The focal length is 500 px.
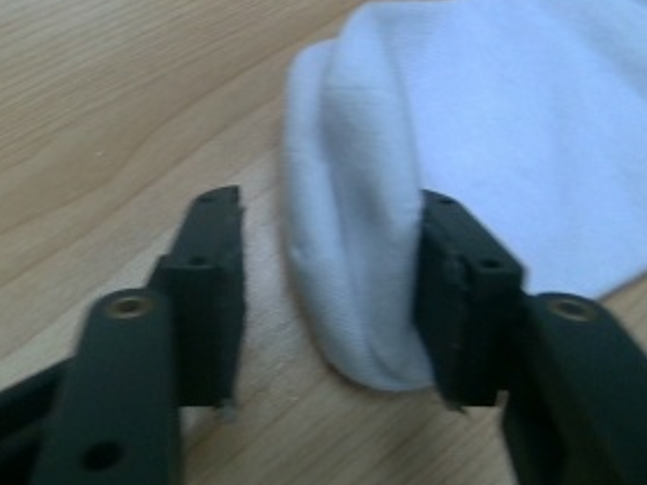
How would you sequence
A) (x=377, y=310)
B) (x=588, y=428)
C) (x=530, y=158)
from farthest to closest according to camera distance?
1. (x=530, y=158)
2. (x=377, y=310)
3. (x=588, y=428)

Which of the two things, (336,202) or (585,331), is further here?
(336,202)

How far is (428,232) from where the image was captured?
87mm

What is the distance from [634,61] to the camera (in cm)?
13.3

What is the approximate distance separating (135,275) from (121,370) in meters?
0.052

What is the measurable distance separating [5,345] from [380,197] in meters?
0.082

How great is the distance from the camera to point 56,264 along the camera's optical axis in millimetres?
106

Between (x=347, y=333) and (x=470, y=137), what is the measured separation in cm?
5.4

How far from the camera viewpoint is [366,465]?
0.101m

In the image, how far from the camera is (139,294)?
73 mm

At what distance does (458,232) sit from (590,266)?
42 millimetres

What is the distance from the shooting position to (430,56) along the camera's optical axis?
0.395 feet

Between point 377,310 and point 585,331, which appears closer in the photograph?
point 585,331

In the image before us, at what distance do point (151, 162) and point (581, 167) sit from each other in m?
0.099

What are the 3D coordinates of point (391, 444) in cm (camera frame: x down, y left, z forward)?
(4.1, -1.4, 10.3)

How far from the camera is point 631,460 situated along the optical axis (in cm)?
5.0

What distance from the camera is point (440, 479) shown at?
102 millimetres

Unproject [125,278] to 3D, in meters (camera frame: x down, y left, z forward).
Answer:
(0.008, 0.043, 0.108)

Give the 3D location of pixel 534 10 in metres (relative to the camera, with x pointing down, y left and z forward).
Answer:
(-0.061, -0.056, 0.136)

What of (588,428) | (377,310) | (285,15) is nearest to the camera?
(588,428)

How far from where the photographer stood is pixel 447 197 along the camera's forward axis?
0.095 m

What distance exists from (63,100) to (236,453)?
0.094 metres
